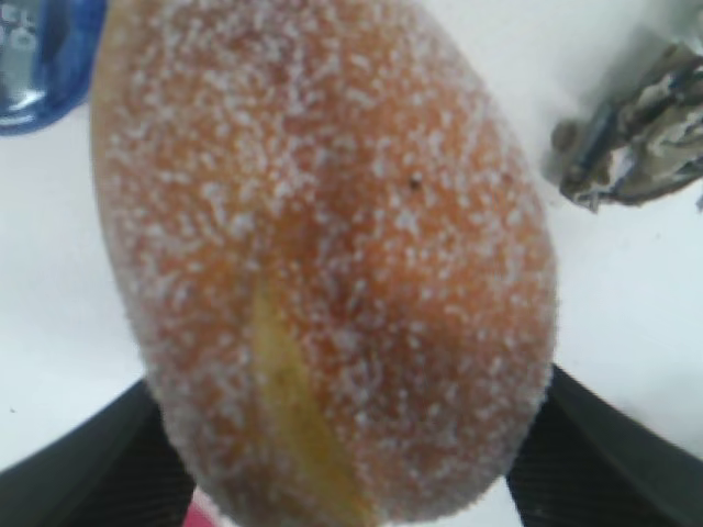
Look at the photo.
<question>Estimate how far from the lens the sugar-dusted bread seen at (330,253) is.</question>
<answer>6.9cm</answer>
<question>For this image, determine the depth of the surface at (198,198).</question>
<answer>6.6cm</answer>
<question>please estimate depth for the surface at (544,436)</question>
<answer>9.2cm</answer>
<question>depth of the surface at (19,351) relative to the surface at (257,251), how much more</question>
<answer>6.2cm</answer>
<question>In the actual world, the sugar-dusted bread seen at (330,253) is how far from the surface at (390,59)?</question>
<answer>2.8cm</answer>
<question>Please report the distance between the lens and the surface at (390,59).</question>
<answer>7.3cm</answer>
<question>From the camera's point of view, which is nearer: the surface at (79,411) or the surface at (554,70)?</question>
<answer>the surface at (554,70)</answer>
